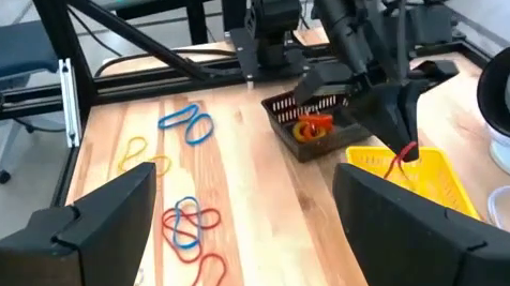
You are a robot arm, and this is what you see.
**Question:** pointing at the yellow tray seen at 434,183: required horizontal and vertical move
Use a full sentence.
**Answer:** To point right at the yellow tray seen at 434,183, I need to shift 263 mm to the right and 170 mm down.

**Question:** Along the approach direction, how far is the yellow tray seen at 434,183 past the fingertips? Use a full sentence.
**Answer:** The yellow tray seen at 434,183 lies ahead of the gripper tips, along the gripper axis, by 274 mm.

